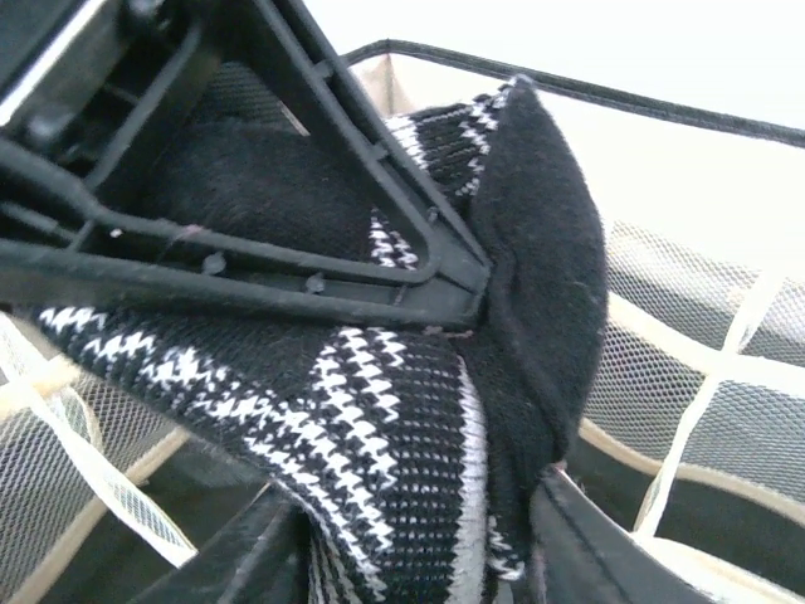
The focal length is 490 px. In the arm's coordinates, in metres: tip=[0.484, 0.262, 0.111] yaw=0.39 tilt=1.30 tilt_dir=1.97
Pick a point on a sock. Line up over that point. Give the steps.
Sock: at (367, 422)
Where the gripper would land: (417, 482)
Gap right in the image ≈ -0.006 m
Gap up in the image ≈ -0.006 m, ignoring height (the point only appears above the landing spot because of the viewpoint)
Image right, in the arm's axes = (cos(yaw), sin(yaw)) = (cos(0.39), sin(0.39)) = (0.925, 0.380)
Image up, in the arm's axes = (-sin(yaw), cos(yaw)) = (-0.380, 0.925)
Move = gap right × image right + gap up × image up = -0.006 × (0.925, 0.380) + (-0.006) × (-0.380, 0.925) = (-0.003, -0.008) m
Target = tip + move = (0.484, 0.262) + (-0.003, -0.008) = (0.481, 0.254) m
Length of the move = √((-0.003)² + (-0.008)²) = 0.009 m
Lined up already (within 0.02 m)? 0.009 < 0.02, so yes
